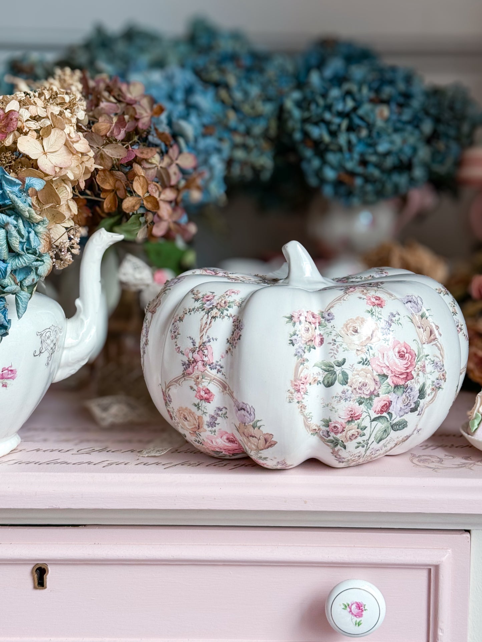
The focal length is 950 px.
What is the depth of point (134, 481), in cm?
59.6
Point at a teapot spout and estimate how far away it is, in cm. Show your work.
Location: (85, 306)
Opposite edges: (65, 378), (103, 229)
Span in pixels = sqrt((103 - 65)^2 + (378 - 229)^2) = 154 px
True span: about 10.5 cm
Depth = focal length * true span / span in pixels = 950 * 10.5 / 154 = 64.8 cm
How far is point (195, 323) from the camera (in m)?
0.584
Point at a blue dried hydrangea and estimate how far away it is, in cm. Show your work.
Location: (362, 130)
Opposite edges: (296, 90), (429, 173)
Span in pixels = sqrt((429 - 296)^2 + (173 - 90)^2) = 157 px
True span: about 13.8 cm
Depth = focal length * true span / span in pixels = 950 * 13.8 / 157 = 83.5 cm
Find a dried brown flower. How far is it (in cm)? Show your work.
Location: (408, 259)
Opposite edges: (366, 252), (448, 267)
Span in pixels = sqrt((448 - 366)^2 + (267 - 252)^2) = 83 px
True span: about 7.6 cm
Depth = focal length * true span / span in pixels = 950 * 7.6 / 83 = 87.0 cm
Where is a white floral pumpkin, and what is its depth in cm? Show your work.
Location: (303, 362)
Opposite edges: (144, 359), (465, 362)
Span in pixels = sqrt((465 - 144)^2 + (362 - 359)^2) = 321 px
True span: about 19.6 cm
Depth = focal length * true span / span in pixels = 950 * 19.6 / 321 = 58.0 cm
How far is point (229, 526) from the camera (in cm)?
60.8
